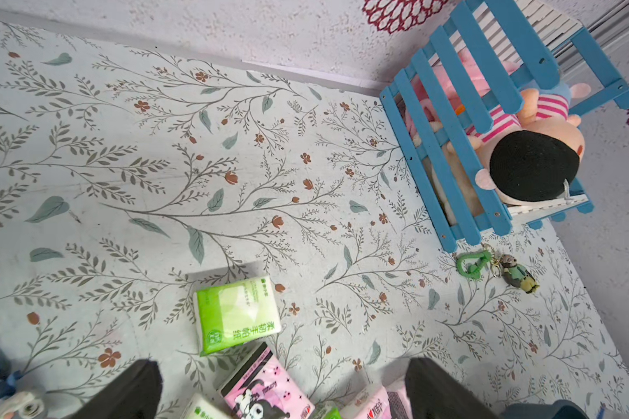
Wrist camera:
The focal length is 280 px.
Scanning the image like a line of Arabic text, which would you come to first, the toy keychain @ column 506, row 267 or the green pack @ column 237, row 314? The toy keychain.
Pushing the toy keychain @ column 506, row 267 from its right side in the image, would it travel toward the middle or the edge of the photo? The middle.
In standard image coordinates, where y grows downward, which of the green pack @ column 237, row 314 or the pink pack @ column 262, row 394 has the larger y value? The pink pack.
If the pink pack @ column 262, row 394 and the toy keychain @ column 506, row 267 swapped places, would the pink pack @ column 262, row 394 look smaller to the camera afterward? Yes.
